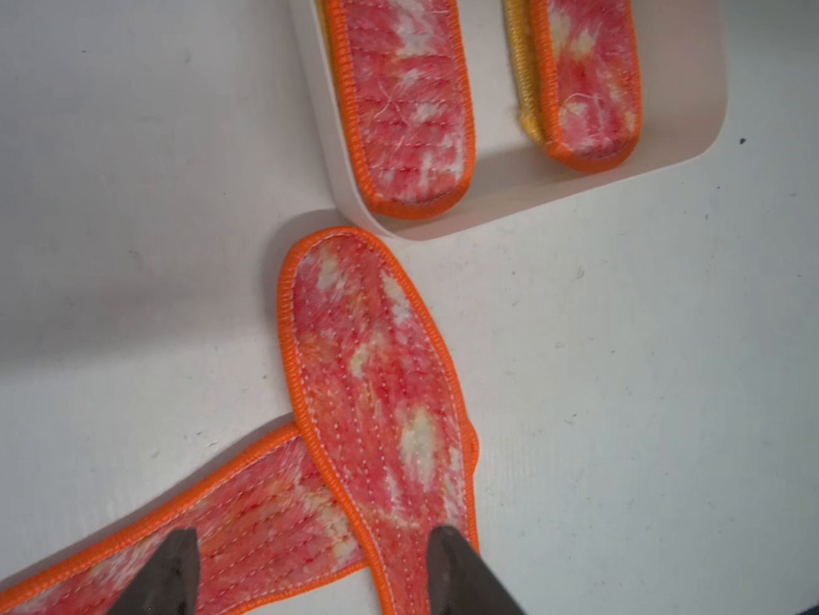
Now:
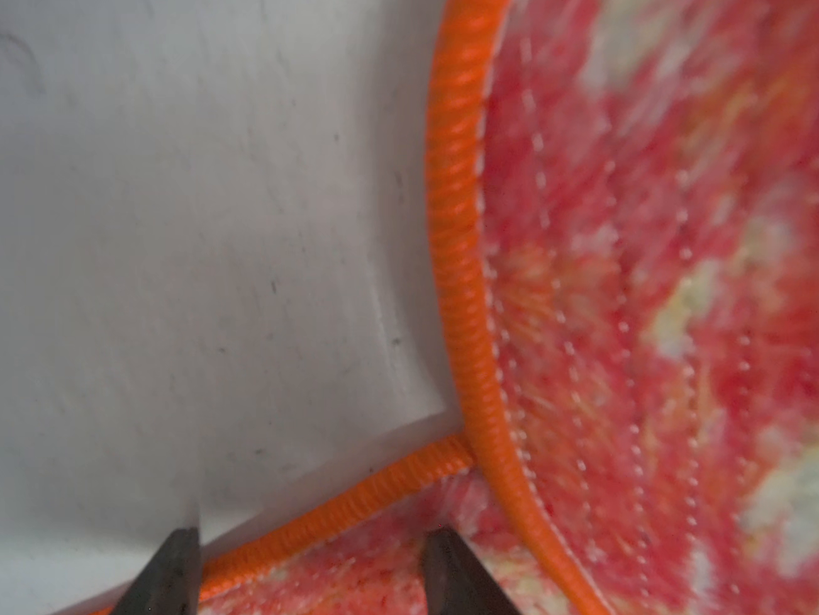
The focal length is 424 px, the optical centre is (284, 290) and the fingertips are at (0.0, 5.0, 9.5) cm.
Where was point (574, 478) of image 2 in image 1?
[333, 431]
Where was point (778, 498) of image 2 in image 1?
[409, 445]
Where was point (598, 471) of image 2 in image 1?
[342, 428]
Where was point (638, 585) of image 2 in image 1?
[369, 496]
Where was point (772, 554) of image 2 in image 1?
[417, 477]
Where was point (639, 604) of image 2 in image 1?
[371, 509]
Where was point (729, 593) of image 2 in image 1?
[407, 503]
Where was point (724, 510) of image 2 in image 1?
[393, 451]
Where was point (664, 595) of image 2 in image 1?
[381, 503]
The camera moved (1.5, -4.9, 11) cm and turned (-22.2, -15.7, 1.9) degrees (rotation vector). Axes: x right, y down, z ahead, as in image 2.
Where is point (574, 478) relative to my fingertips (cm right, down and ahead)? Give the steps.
Match in image 1: (333, 431)
Lens distortion: small
With the camera's turn undone = (333, 431) rotated by (22.2, 15.7, -1.9) degrees = (455, 261)
Shift in y = 261 − 478 = -217 px
Pixels from centre = 261 − 290 = -29 px
Depth = (focal length × move down − pixels from centre × move ahead) ÷ shift = (424 × (-4.9) − (-29) × 11) ÷ (-217) = (-2077.6 − (-319)) ÷ (-217) = -1758.6 ÷ (-217) = 8.1 cm
Right of the camera ≈ 5.5 cm
Down from the camera ≈ 3.3 cm
From the fingertips = (right, down, depth) − fingertips = (5.5, 3.3, 8.1) − (0.0, 5.0, 9.5) = (5.5, -1.7, -1.4) cm
Would the fingertips close on that exact spot? no
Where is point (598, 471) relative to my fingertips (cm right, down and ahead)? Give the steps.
Match in image 1: (342, 428)
Lens distortion: small
With the camera's turn undone = (342, 428) rotated by (22.2, 15.7, -1.9) degrees = (466, 258)
Shift in y = 258 − 471 = -213 px
Pixels from centre = 258 − 290 = -32 px
Depth = (focal length × move down − pixels from centre × move ahead) ÷ shift = (424 × (-4.9) − (-32) × 11) ÷ (-213) = (-2077.6 − (-352)) ÷ (-213) = -1725.6 ÷ (-213) = 8.1 cm
Right of the camera ≈ 6.0 cm
Down from the camera ≈ 3.2 cm
From the fingertips = (right, down, depth) − fingertips = (6.0, 3.2, 8.1) − (0.0, 5.0, 9.5) = (6.0, -1.8, -1.4) cm
Would the fingertips close on that exact spot? no
